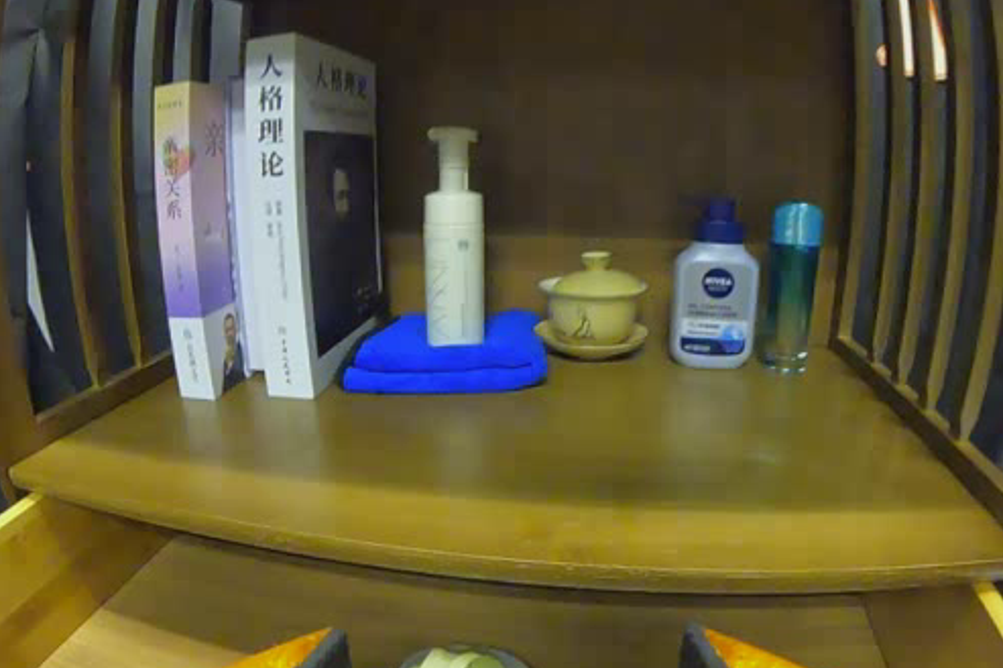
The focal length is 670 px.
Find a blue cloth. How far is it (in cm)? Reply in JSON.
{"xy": [401, 365], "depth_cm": 42.7}
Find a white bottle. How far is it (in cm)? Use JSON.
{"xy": [719, 267], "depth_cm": 44.9}
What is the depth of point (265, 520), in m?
0.272
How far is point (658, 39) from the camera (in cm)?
47.6
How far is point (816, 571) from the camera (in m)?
0.236
